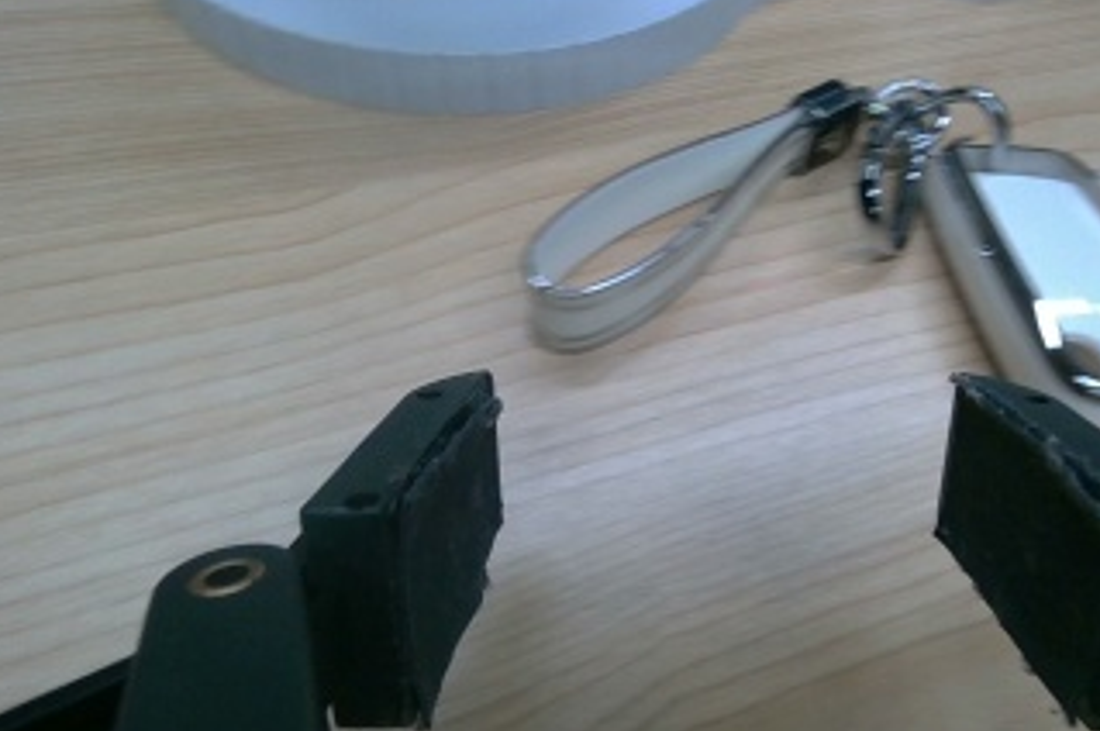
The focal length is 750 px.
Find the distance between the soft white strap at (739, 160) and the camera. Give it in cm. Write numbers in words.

sixteen centimetres

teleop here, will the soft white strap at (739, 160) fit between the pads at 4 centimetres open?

yes

